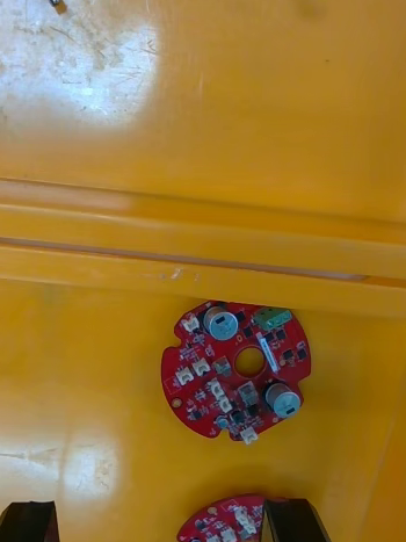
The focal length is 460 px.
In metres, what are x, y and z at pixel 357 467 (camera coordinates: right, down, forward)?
(0.103, 0.131, 0.306)

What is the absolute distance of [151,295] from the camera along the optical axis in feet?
0.865

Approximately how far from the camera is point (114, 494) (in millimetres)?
294

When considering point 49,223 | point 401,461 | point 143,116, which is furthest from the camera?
point 401,461

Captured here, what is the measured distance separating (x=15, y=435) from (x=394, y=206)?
268 mm

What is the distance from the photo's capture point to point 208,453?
293 millimetres

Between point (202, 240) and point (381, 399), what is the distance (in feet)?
0.584

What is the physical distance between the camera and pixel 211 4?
23.4 cm

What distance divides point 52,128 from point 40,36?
0.044m

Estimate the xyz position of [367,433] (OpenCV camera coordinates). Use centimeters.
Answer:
(10.7, 10.6, 30.0)

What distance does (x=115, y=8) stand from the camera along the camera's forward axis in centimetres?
23.0

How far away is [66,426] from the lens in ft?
0.915

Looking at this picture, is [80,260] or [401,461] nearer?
[80,260]

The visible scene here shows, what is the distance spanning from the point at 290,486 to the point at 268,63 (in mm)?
261

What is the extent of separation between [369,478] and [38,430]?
0.731 ft

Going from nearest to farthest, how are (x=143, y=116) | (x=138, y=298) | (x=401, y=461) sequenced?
(x=143, y=116)
(x=138, y=298)
(x=401, y=461)

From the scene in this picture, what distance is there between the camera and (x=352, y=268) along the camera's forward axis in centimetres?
20.4

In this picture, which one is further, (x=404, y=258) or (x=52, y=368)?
(x=52, y=368)

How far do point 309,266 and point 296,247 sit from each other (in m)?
0.010

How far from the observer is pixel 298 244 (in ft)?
0.655

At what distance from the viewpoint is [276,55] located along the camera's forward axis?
242 millimetres

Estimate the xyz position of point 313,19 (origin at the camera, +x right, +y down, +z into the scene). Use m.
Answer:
(0.055, -0.126, 0.240)

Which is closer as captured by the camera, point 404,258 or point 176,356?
point 404,258
